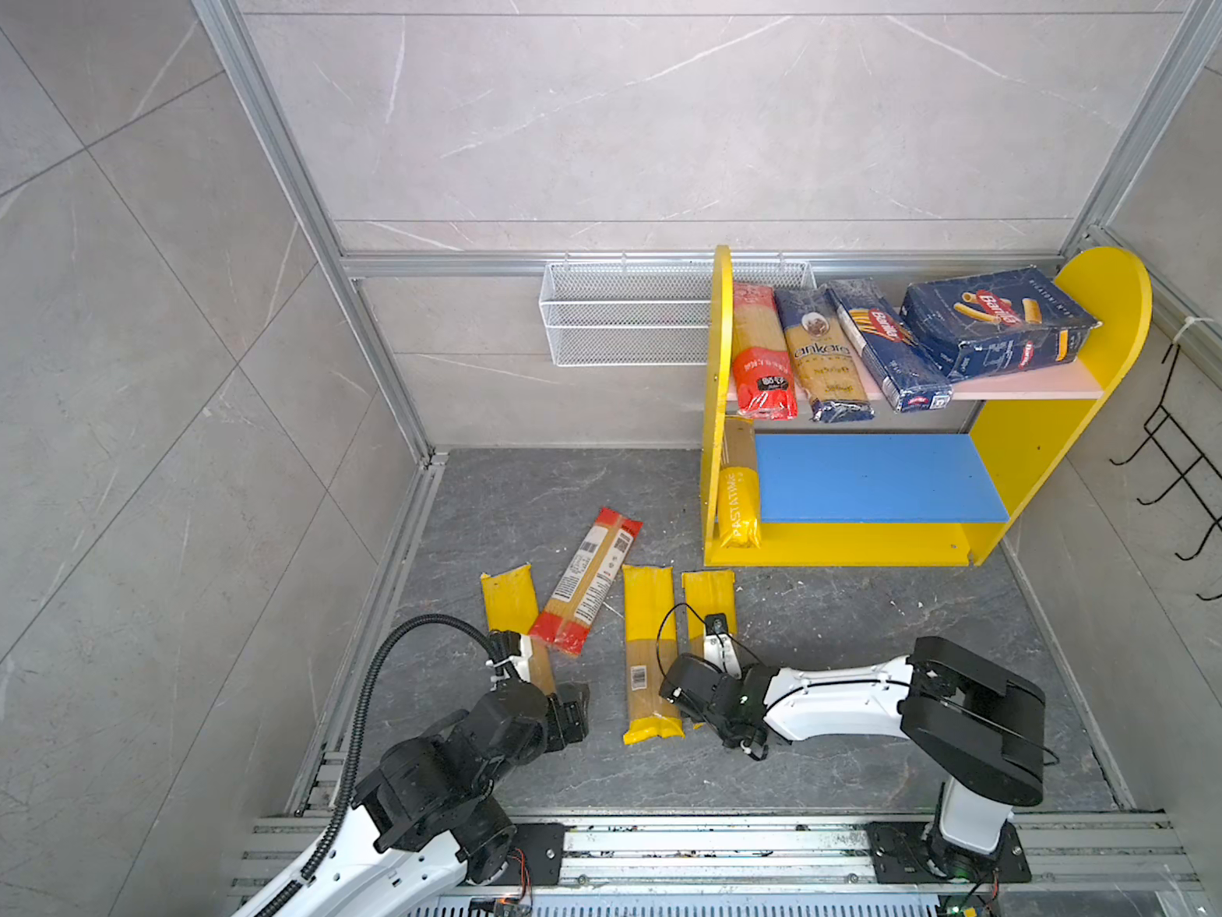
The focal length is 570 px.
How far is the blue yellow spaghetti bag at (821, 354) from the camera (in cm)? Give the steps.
Real size ~ 8.2 cm
Opposite edges: (792, 364), (850, 344)
Apparent size = sqrt((850 - 792)**2 + (364 - 344)**2) = 61 px
Depth = focal length * real size / apparent size = 570 * 8.2 / 61 = 76.6 cm
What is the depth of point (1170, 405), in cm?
77.4
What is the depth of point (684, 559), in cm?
104.8
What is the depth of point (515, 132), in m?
0.792
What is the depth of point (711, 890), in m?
0.727
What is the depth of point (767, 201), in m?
0.870
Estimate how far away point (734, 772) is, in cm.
82.1
